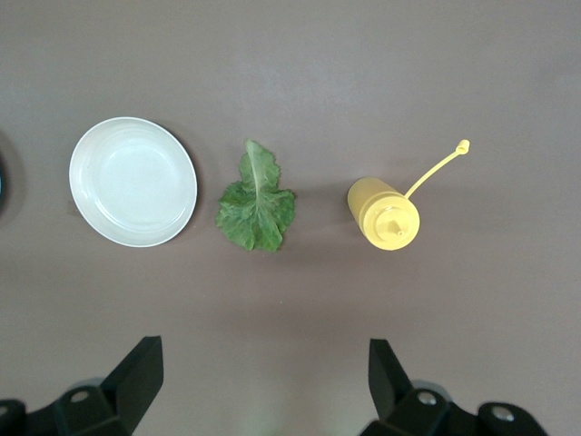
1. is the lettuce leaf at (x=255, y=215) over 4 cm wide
yes
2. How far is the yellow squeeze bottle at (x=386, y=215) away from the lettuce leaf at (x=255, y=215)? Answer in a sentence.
I'd say 22.9 cm.
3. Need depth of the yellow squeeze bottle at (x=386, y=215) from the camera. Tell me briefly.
Somewhere near 37.5 cm.
